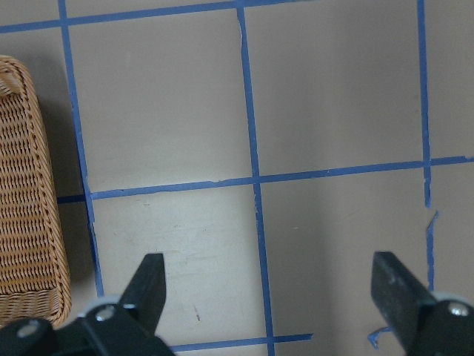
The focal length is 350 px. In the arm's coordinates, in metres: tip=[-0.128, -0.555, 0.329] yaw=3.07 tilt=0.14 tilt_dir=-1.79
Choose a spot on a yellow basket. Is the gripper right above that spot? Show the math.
Yellow basket: at (35, 285)
Spot straight below the gripper: (252, 188)
Error right in the picture ≈ -0.299 m
Error up in the picture ≈ -0.128 m
Picture right, in the arm's axes = (cos(yaw), sin(yaw)) = (cos(3.07), sin(3.07)) = (-0.997, 0.072)
Picture up, in the arm's axes = (-sin(yaw), cos(yaw)) = (-0.072, -0.997)
Move = error right · picture right + error up · picture up = -0.299 · (-0.997, 0.072) + (-0.128) · (-0.072, -0.997) = (0.307, 0.106) m
Goal = tip + move = (-0.128, -0.555) + (0.307, 0.106) = (0.179, -0.449) m
Length of the move = √(0.307² + 0.106²) = 0.325 m
Lined up (within 0.02 m)? 0.325 ≥ 0.02, so no
